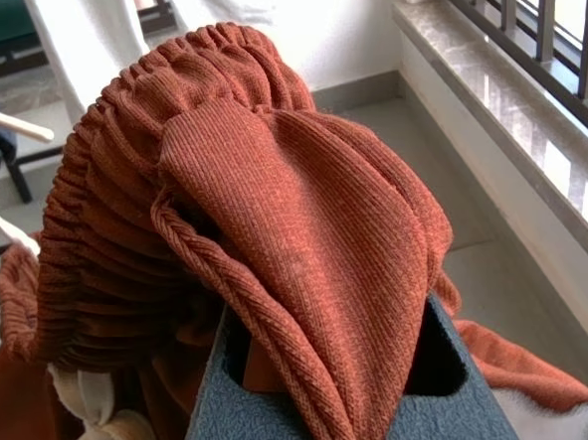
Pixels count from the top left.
[request] If you measured straight from point (483, 23) to point (348, 78) with a ruler, what would you get?
[reply] ~42.4 centimeters
[request] Calculate the distance from point (333, 96) to point (79, 15).
[reply] ~80.8 centimeters
[request] Estimate depth: point (333, 96).
[reply] ~155.8 centimeters
[request] If you measured straight from point (577, 76) to point (506, 11) with a ruler, what would you get?
[reply] ~21.2 centimeters
[request] What's the distance to point (79, 15) from the camera position?
[reply] ~84.6 centimeters
[request] What's the range from the camera to point (483, 23)?
[reply] ~117.0 centimeters
[request] Give me the range from the camera to point (467, 251).
[reply] ~121.6 centimeters
